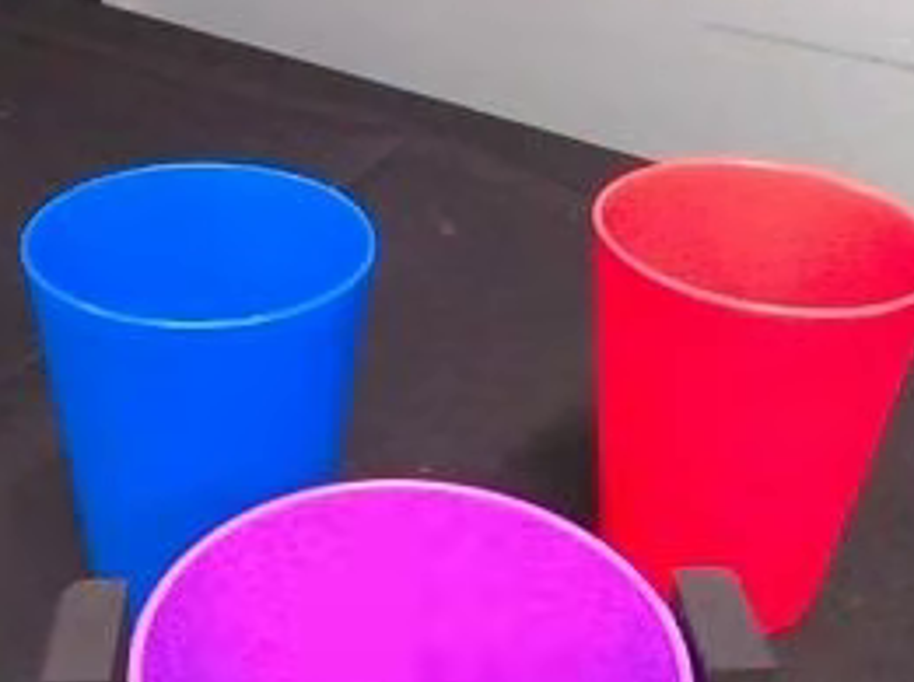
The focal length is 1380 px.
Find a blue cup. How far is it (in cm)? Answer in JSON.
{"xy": [201, 285], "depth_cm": 28.5}
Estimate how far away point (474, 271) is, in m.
0.409
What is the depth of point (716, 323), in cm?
23.5
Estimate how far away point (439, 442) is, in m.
0.332
